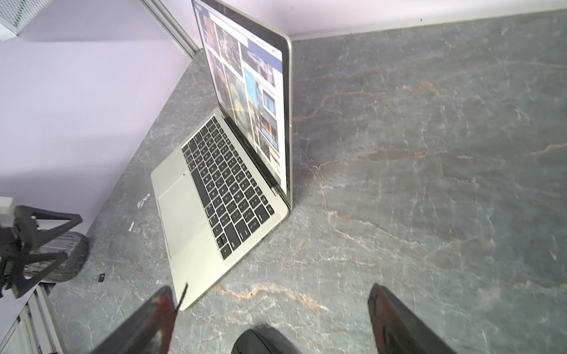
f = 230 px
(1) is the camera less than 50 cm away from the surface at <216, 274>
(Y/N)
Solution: Y
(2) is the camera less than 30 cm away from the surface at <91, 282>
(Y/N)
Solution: N
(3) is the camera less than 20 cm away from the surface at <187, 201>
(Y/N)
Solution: N
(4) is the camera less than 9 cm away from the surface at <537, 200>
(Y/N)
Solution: N
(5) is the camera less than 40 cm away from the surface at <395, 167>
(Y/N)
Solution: Y
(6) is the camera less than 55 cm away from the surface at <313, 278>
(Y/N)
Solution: Y
